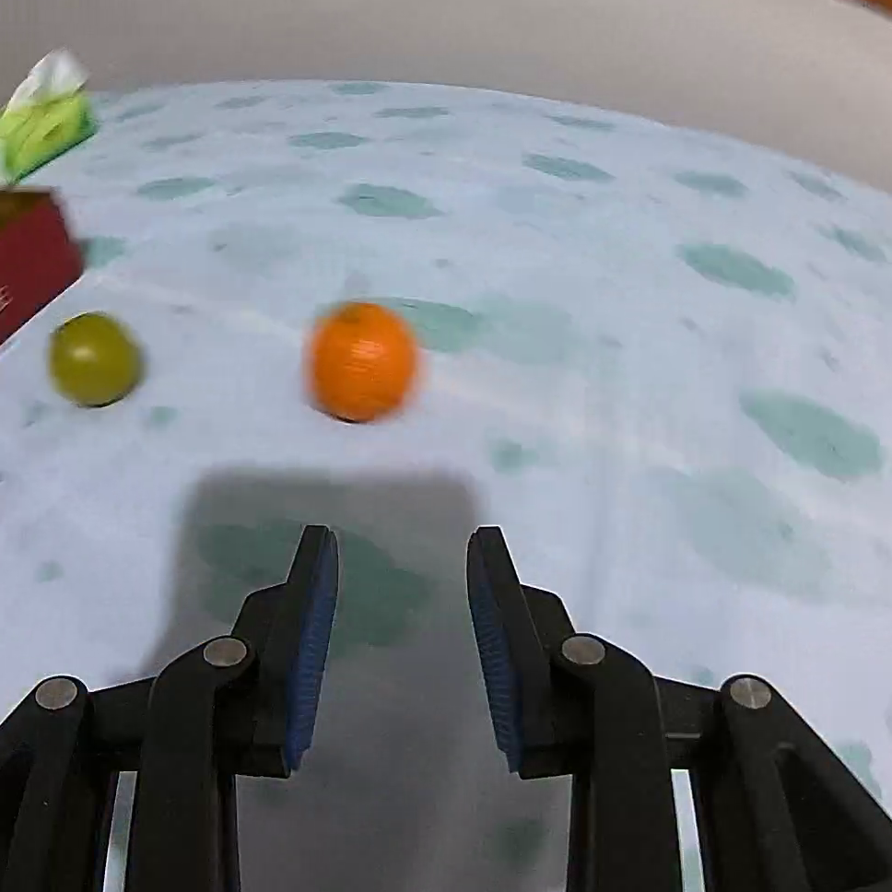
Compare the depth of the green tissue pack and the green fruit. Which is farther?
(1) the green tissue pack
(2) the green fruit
1
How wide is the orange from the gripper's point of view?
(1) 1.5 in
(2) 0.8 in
1
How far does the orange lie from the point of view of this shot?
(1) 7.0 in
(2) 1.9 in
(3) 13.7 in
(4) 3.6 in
1
